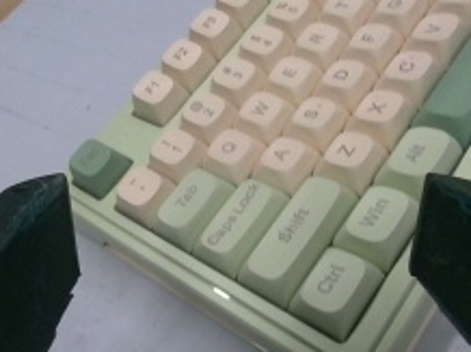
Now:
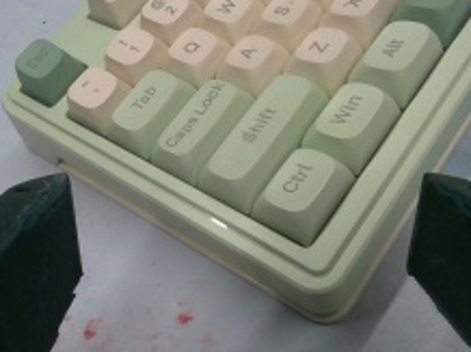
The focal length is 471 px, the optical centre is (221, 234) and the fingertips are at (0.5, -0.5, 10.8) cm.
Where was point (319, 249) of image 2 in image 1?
[353, 346]
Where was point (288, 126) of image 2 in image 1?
[320, 227]
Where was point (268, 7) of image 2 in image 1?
[298, 111]
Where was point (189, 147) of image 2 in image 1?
[229, 246]
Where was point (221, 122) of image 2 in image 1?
[258, 221]
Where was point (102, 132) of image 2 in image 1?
[148, 225]
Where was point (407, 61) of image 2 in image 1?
[429, 166]
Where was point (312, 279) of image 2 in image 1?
out of view
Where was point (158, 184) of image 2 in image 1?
[200, 276]
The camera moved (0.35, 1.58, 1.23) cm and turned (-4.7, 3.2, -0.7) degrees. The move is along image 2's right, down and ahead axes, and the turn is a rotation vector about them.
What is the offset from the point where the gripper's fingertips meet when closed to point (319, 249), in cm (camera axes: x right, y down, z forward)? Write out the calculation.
Same point in image 1: (353, 346)
Lens distortion: small
Without the rotation = (353, 346) rotated by (4.7, -3.2, 0.7) degrees = (322, 306)
Parallax in y = 306 - 249 = 57 px
Pixels from centre = 306 - 234 = 72 px
Depth = (focal length · move down - pixels from centre · move ahead) / parallax = (471 · 1.58 - 72 · 1.23) / 57 = (744.18 - 88.56) / 57 = 655.62 / 57 = 11.5 cm
Right of the camera = (x - centre x) · depth / focal length = (319 - 221) · 11.5 / 471 = 2.4 cm
Down from the camera = (y - centre y) · depth / focal length = (249 - 234) · 11.5 / 471 = 0.4 cm
From the fingertips = (right, down, depth) - fingertips = (2.4, 0.4, 11.5) - (0.5, -0.5, 10.8) = (1.9, 0.9, 0.7) cm
Would closing now pinch that exact spot? maybe
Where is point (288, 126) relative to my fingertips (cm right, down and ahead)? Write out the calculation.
Same point in image 1: (320, 227)
Lens distortion: small
Without the rotation = (320, 227) rotated by (4.7, -3.2, 0.7) degrees = (294, 190)
Parallax in y = 190 - 126 = 64 px
Pixels from centre = 190 - 234 = -44 px
Depth = (focal length · move down - pixels from centre · move ahead) / parallax = (471 · 1.58 - (-44) · 1.23) / 64 = (744.18 - (-54.12)) / 64 = 798.3 / 64 = 12.5 cm
Right of the camera = (x - centre x) · depth / focal length = (288 - 221) · 12.5 / 471 = 1.8 cm
Down from the camera = (y - centre y) · depth / focal length = (126 - 234) · 12.5 / 471 = -2.9 cm
From the fingertips = (right, down, depth) - fingertips = (1.8, -2.9, 12.5) - (0.5, -0.5, 10.8) = (1.3, -2.4, 1.7) cm
Would closing now pinch that exact spot? no
